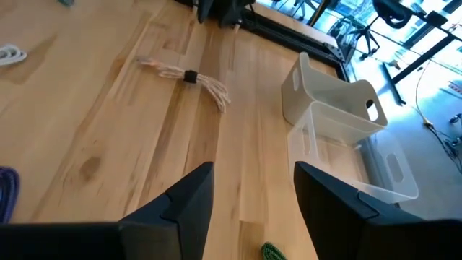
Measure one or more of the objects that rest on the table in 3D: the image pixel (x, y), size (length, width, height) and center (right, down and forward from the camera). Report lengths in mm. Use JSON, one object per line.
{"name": "beige rope bundle", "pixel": [216, 88], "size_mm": [174, 51, 22], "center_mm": [-76, -99, 413]}

